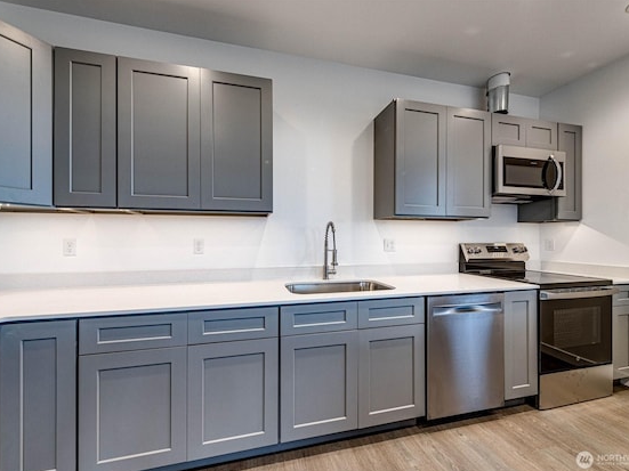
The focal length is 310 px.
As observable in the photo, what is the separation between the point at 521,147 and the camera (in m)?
2.66

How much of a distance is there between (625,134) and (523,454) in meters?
2.59

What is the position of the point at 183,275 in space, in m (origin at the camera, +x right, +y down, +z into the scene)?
(-0.94, 0.28, 2.11)

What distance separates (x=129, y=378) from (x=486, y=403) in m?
2.21

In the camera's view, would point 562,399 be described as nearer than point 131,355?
No

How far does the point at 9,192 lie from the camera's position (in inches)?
55.9

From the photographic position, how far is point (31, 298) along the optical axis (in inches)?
61.0

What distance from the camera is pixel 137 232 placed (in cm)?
202

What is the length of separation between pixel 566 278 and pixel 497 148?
3.79 ft

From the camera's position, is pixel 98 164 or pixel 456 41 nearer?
pixel 98 164

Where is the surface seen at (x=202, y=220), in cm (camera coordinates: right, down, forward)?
(-82, -11, 217)

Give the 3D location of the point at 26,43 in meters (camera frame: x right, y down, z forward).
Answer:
(-1.47, -0.98, 1.48)

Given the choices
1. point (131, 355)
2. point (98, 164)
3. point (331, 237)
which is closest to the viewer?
point (131, 355)

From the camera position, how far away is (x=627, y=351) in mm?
2587

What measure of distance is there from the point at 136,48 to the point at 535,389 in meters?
3.69

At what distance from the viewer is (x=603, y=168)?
2800 mm

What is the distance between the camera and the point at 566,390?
2.36 m

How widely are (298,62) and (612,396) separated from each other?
3561 millimetres

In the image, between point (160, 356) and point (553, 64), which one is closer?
point (160, 356)

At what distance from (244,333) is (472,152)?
223 centimetres

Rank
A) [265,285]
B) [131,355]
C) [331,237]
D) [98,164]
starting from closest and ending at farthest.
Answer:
1. [131,355]
2. [98,164]
3. [265,285]
4. [331,237]

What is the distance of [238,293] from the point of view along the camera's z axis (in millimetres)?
1775

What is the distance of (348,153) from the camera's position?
2565 mm
